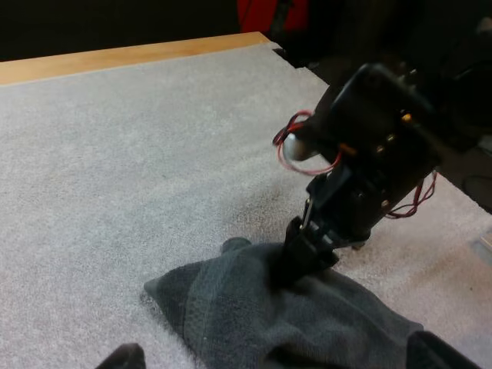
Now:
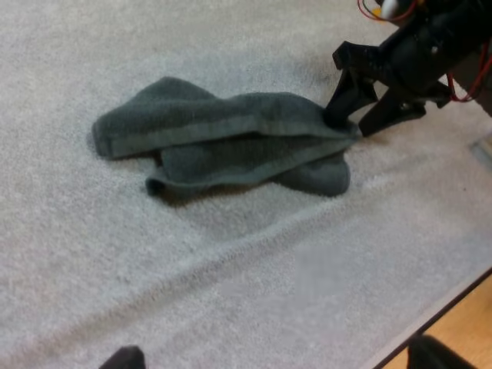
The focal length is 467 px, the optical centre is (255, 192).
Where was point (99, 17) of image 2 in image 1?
[112, 152]
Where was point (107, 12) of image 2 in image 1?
[119, 147]
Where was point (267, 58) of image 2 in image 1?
[267, 174]
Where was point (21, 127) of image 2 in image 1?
[40, 263]
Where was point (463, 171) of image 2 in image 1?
[466, 270]
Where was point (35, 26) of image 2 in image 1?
[54, 166]
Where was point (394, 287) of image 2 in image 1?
out of view
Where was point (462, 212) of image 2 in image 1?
[471, 313]
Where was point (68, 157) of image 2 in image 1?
[83, 289]
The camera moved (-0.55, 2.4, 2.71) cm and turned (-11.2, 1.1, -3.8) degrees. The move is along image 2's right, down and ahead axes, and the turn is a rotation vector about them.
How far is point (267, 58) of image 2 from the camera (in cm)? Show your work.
In image 1: (267, 174)
Lens distortion: small
Corrected for the turn = (267, 174) rotated by (11.2, -1.1, 3.8) degrees = (263, 81)
Shift in y = 81 - 58 = 23 px
Pixels from centre = 81 - 192 = -111 px
Depth = (focal length · move down - pixels from centre · move ahead) / shift = (467 · 2.4 - (-111) · 2.71) / 23 = (1120.8 - (-300.81)) / 23 = 1421.61 / 23 = 61.8 cm
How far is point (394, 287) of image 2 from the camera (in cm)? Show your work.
In image 1: out of view, so can't triangulate
Depth by eye ≈ 47.9 cm
